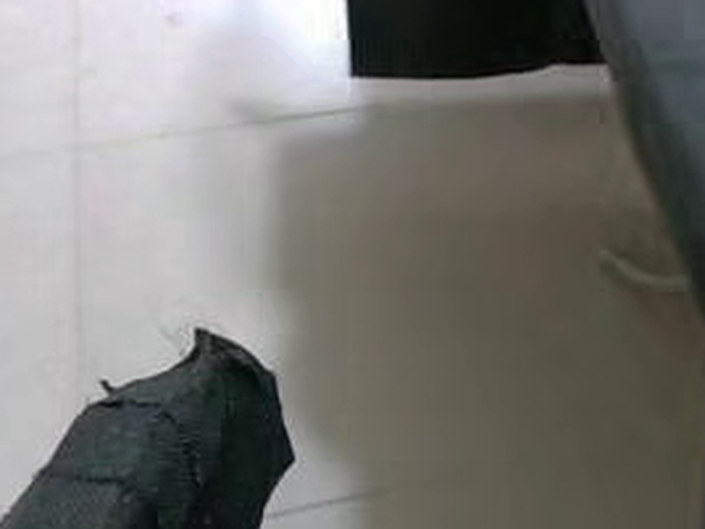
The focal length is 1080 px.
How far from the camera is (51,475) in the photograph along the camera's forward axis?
3.14 inches

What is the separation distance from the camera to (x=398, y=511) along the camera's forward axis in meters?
0.94

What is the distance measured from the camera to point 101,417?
0.284 feet

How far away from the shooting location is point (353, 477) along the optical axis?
97.0cm

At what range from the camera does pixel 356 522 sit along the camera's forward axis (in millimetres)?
936

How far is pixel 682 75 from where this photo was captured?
0.795 feet
